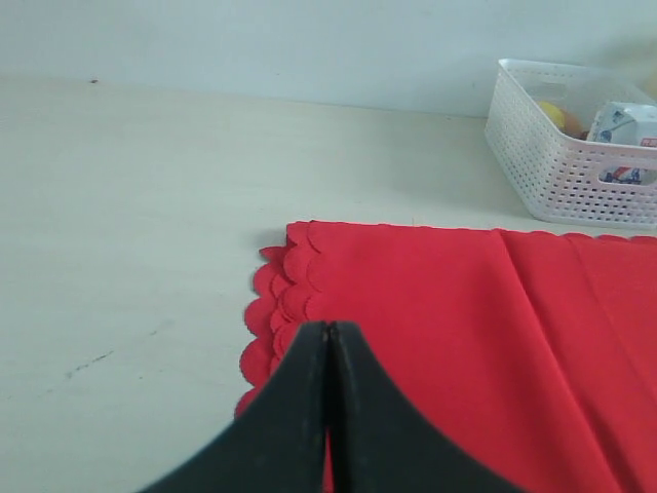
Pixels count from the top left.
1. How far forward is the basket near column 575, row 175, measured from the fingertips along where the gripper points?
about 344 millimeters
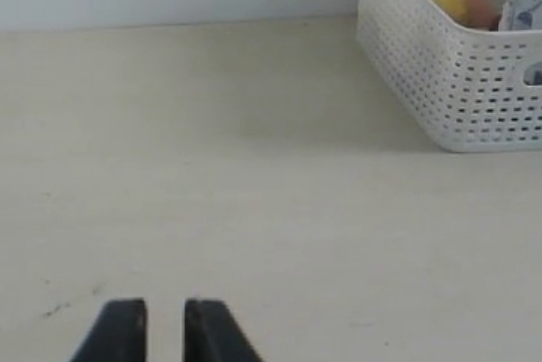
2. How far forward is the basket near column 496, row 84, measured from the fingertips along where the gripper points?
about 349 millimeters
